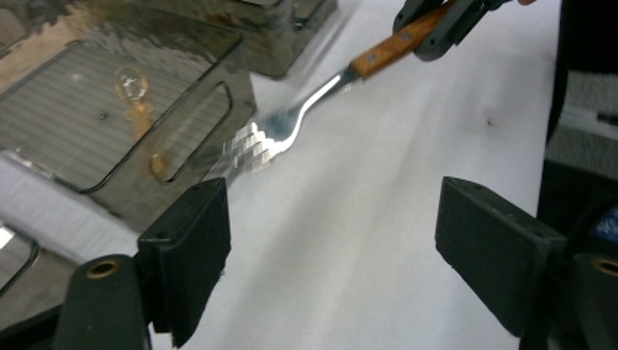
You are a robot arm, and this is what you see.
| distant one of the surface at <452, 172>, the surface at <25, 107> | The surface at <25, 107>. |
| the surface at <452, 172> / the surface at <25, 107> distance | 16 inches. |
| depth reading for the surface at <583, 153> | 39 inches. |
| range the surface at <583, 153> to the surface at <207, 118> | 48 inches. |
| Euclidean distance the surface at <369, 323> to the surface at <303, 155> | 5 inches. |
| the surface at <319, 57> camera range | 13 inches. |
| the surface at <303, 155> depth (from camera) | 11 inches. |
